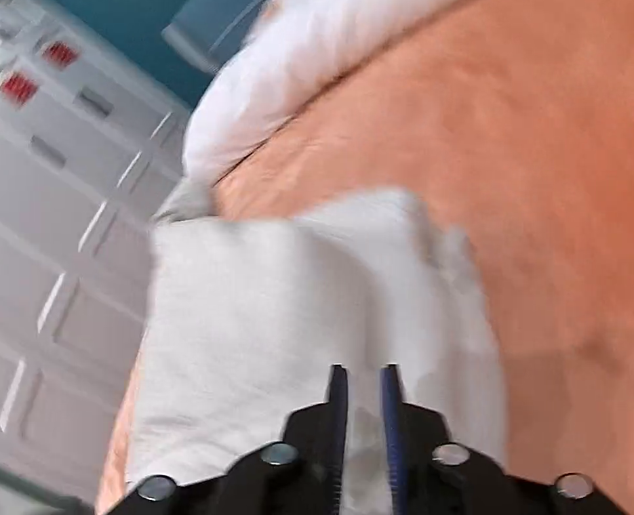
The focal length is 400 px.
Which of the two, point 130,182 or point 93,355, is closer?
point 93,355

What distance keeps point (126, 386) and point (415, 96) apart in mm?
1445

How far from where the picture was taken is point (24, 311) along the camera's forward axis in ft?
3.992

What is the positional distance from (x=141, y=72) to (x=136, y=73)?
0.031 m

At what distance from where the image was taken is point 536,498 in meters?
0.059

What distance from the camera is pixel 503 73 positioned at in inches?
16.60

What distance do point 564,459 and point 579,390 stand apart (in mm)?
42

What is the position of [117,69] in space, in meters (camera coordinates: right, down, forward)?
(-1.179, -1.080, 1.954)

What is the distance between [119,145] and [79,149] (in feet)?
0.763

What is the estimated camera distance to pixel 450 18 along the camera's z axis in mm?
641

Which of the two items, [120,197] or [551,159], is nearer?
[551,159]

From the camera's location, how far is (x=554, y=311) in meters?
0.228

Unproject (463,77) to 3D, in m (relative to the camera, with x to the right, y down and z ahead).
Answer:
(0.194, -0.248, 0.485)

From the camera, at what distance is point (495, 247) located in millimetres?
299

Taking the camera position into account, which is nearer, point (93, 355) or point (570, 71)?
point (570, 71)

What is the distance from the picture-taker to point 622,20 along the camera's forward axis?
0.974 feet

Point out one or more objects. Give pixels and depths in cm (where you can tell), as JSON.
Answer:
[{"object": "jacket", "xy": [300, 317]}, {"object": "pink duvet", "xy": [606, 129], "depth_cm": 26.1}]

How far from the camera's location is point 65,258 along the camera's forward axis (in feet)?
4.658
